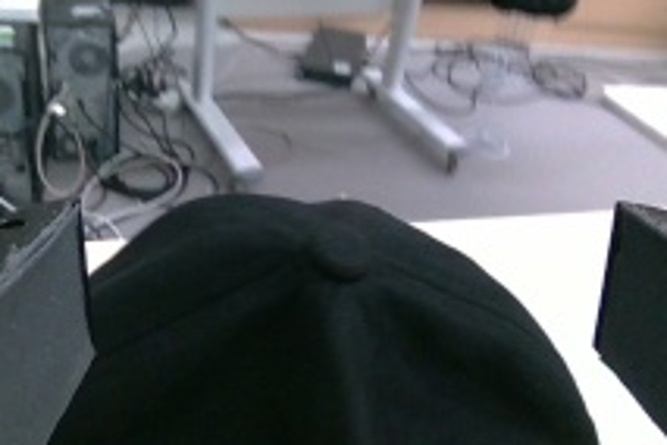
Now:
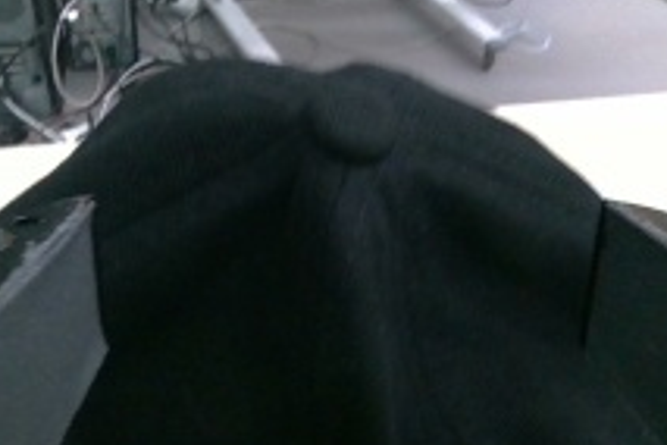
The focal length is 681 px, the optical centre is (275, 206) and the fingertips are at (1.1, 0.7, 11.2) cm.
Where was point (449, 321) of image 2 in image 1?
[408, 397]
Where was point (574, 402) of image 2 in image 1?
out of view
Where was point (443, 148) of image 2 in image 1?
[403, 272]
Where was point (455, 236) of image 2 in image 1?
[414, 335]
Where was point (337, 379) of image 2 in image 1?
[327, 435]
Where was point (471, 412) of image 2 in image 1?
out of view
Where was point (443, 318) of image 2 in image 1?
[405, 396]
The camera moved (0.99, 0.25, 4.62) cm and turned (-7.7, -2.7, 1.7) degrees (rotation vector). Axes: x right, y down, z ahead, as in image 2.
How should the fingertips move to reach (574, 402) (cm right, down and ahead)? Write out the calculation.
Same point in image 1: out of view, so can't triangulate
Depth ≈ 13.4 cm
Right of the camera = (x - centre x) * depth / focal length = (574 - 275) * 13.4 / 681 = 5.9 cm
Down from the camera = (y - centre y) * depth / focal length = (402 - 206) * 13.4 / 681 = 3.9 cm
Offset = (right, down, depth) - fingertips = (5.9, 3.9, 13.4) - (1.1, 0.7, 11.2) = (4.8, 3.2, 2.2) cm
If I closed now, would that point be between the fingertips? no
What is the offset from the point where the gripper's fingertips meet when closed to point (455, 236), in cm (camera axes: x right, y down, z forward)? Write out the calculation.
Same point in image 1: (414, 335)
Lens distortion: small
With the camera's turn undone = (414, 335) rotated by (7.7, 2.7, -1.7) degrees = (448, 238)
Parallax in x = 448 - 455 = -7 px, too small to triangulate
Depth ≈ 12.1 cm
Right of the camera = (x - centre x) * depth / focal length = (455 - 275) * 12.1 / 681 = 3.2 cm
Down from the camera = (y - centre y) * depth / focal length = (236 - 206) * 12.1 / 681 = 0.5 cm
Offset = (right, down, depth) - fingertips = (3.2, 0.5, 12.1) - (1.1, 0.7, 11.2) = (2.1, -0.2, 0.9) cm
If I closed now, would that point be between the fingertips? maybe
